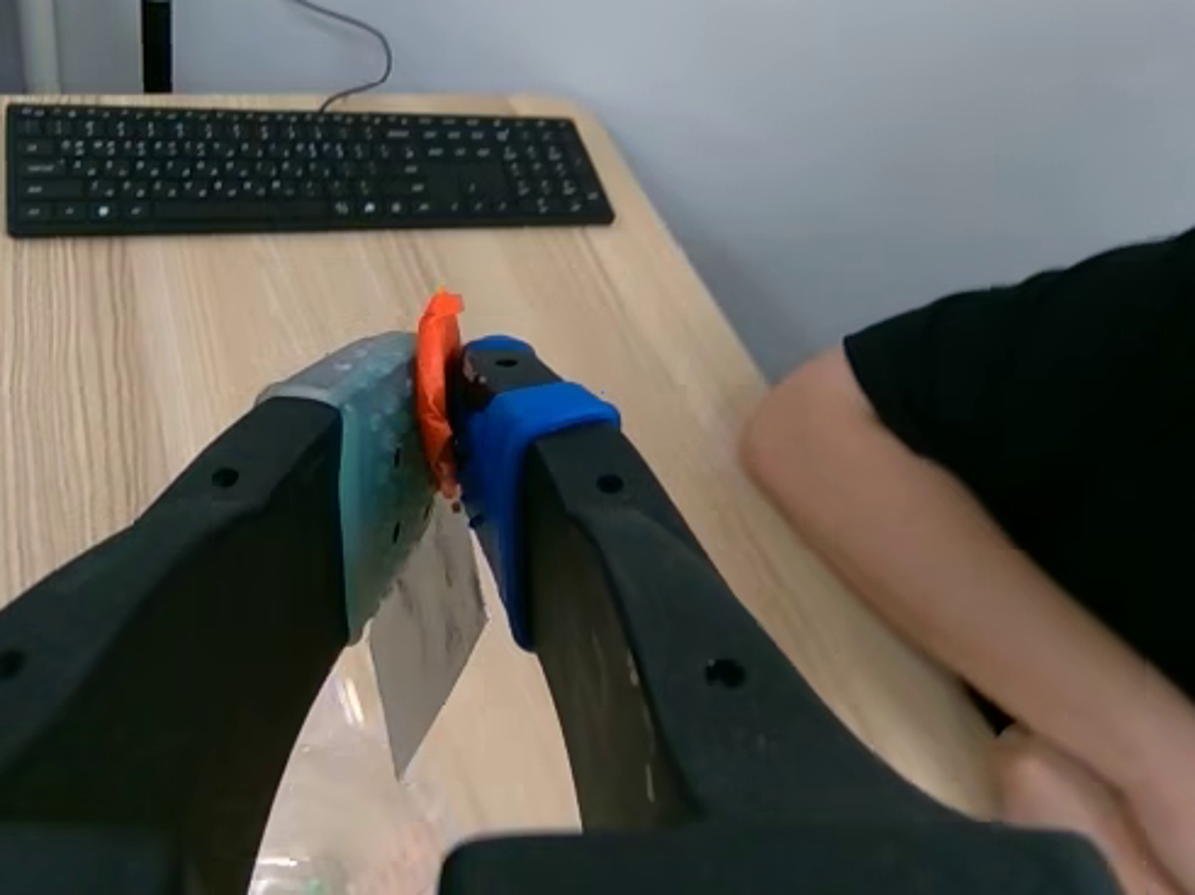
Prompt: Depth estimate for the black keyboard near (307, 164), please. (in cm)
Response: 66.6 cm

